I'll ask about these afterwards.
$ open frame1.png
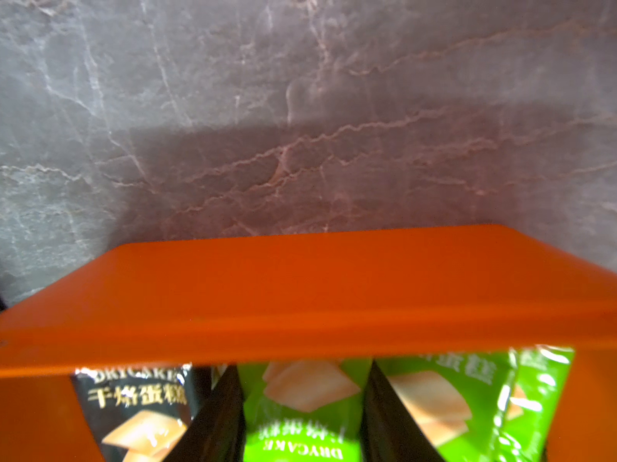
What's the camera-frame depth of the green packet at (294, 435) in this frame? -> Depth: 8.1 cm.
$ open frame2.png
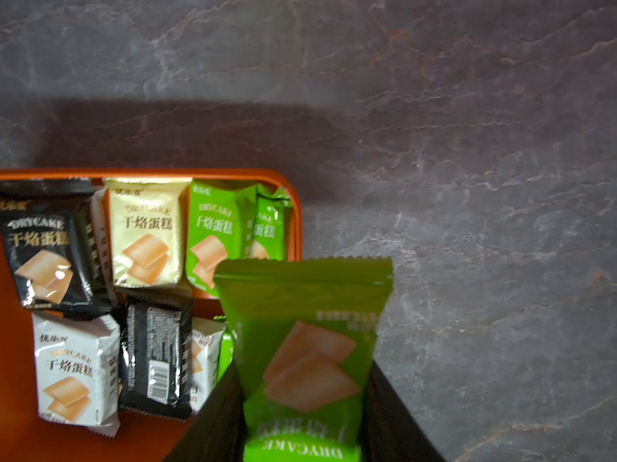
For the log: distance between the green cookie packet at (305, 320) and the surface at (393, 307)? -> Approximately 16.5 cm.
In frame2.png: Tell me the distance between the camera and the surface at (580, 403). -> Estimated at 27.0 cm.
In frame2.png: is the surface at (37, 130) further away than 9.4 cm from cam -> yes
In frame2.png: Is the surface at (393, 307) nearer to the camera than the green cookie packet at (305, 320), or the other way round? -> The green cookie packet at (305, 320) is closer to the camera.
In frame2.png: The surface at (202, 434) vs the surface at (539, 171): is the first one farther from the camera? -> no
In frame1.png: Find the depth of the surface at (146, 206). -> It's 9.9 cm away.
